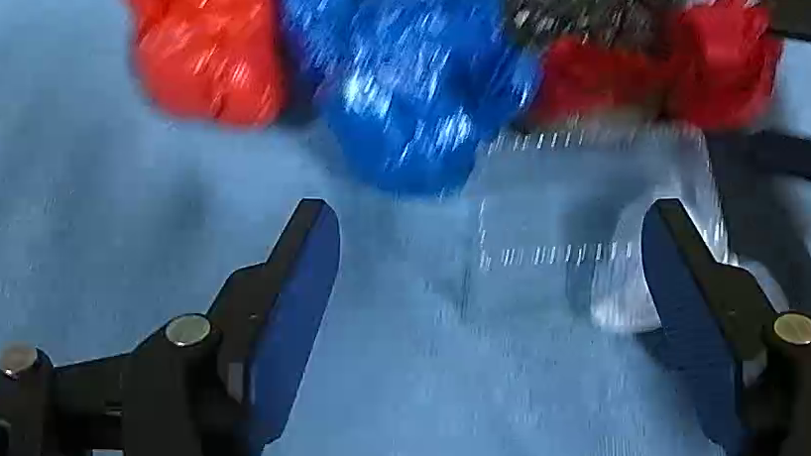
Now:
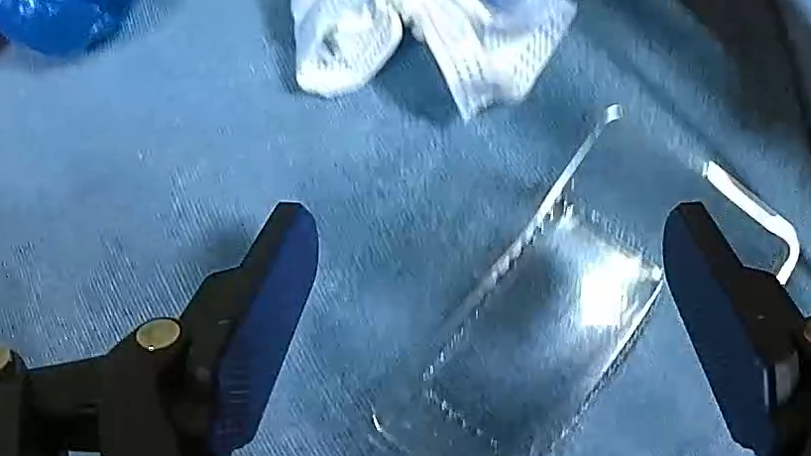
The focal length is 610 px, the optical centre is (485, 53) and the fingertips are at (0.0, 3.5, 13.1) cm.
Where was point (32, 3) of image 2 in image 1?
[403, 156]
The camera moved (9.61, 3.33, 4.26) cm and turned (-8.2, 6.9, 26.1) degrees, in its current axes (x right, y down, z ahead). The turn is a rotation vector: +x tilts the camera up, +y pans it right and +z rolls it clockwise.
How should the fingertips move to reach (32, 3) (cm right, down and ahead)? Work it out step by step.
Same point in image 1: (403, 156)
Lens distortion: too large to triangulate
Depth by eye ≈ 14.2 cm
Right of the camera ≈ -13.3 cm
Down from the camera ≈ -1.5 cm
Offset = (right, down, depth) - fingertips = (-13.3, -1.5, 14.2) - (0.0, 3.5, 13.1) = (-13.3, -5.0, 1.1) cm
Between the fingers? no
